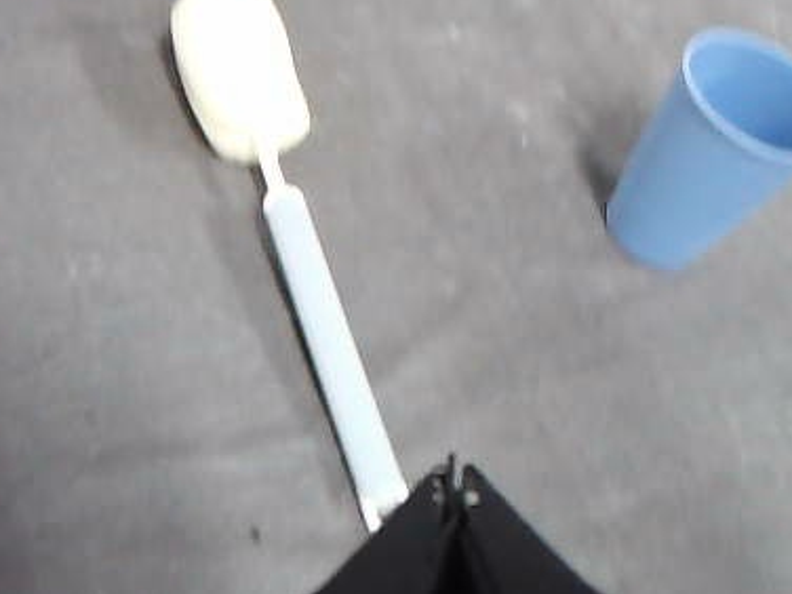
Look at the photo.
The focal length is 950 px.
Looking at the image, is the cup situated on the gripper's left or right?
A) right B) left
Answer: A
How far does the hand have to reach forward to get level with the brush?
A) 27 centimetres B) 55 centimetres
Answer: A
In which direction and by how much should the end effector translate sideways to align with the brush?
A) 6 centimetres to the right B) 6 centimetres to the left
Answer: B
how far ahead along the gripper direction is the cup
A) 48 centimetres B) 31 centimetres
Answer: B
